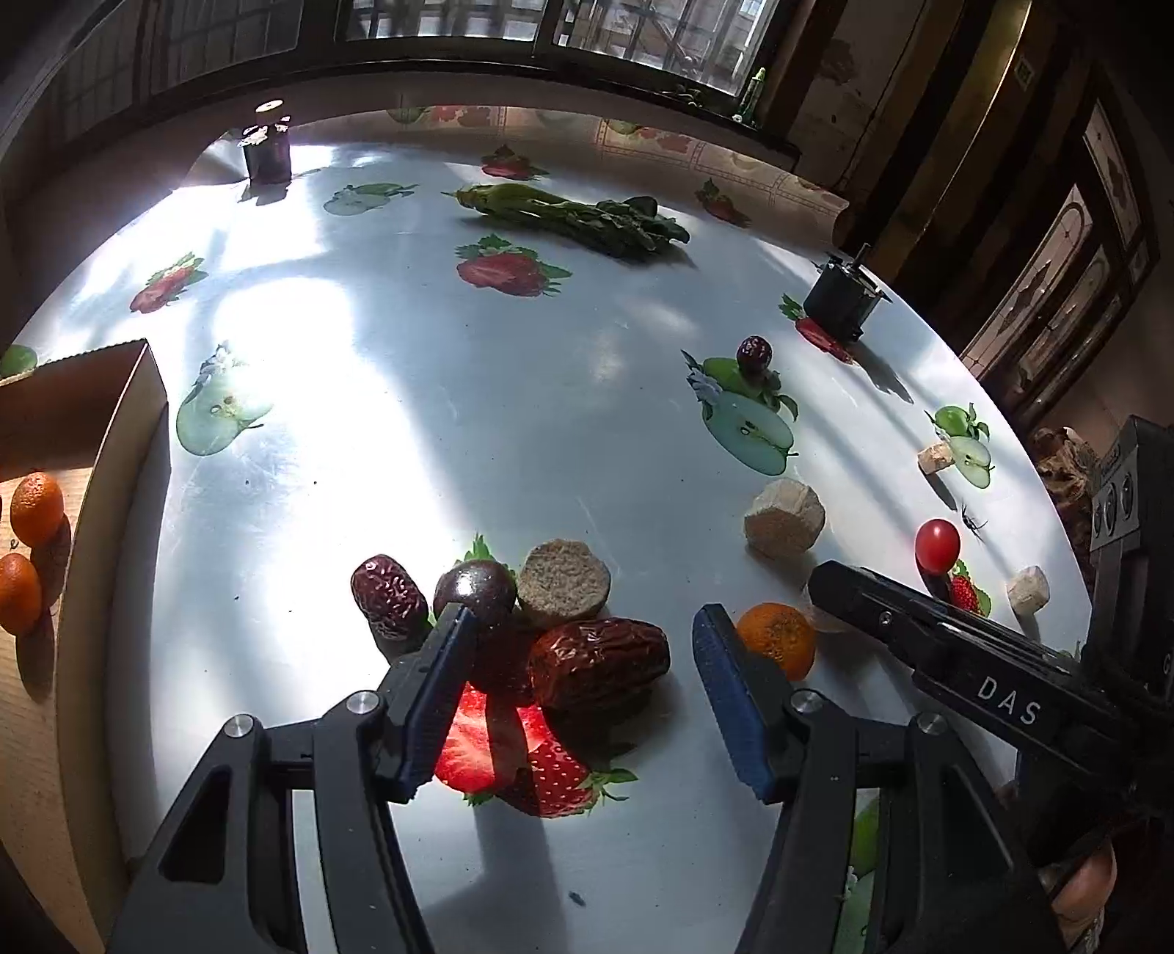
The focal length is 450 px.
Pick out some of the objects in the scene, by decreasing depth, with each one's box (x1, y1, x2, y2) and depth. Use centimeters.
- black cylindrical motor: [803, 244, 889, 344], 31.5 cm
- green leafy vegetable: [451, 182, 690, 261], 30.4 cm
- dark round fruit: [736, 335, 773, 378], 24.8 cm
- beige cut root piece: [917, 441, 955, 476], 24.4 cm
- red cherry tomato: [915, 519, 960, 575], 19.0 cm
- beige cut root piece: [743, 478, 825, 558], 16.6 cm
- small orange fruit: [736, 602, 816, 681], 13.4 cm
- beige cut root piece: [517, 539, 610, 628], 13.2 cm
- dark round fruit: [432, 560, 517, 627], 12.6 cm
- dark round fruit: [351, 554, 429, 641], 11.9 cm
- dried red date: [528, 618, 670, 710], 11.7 cm

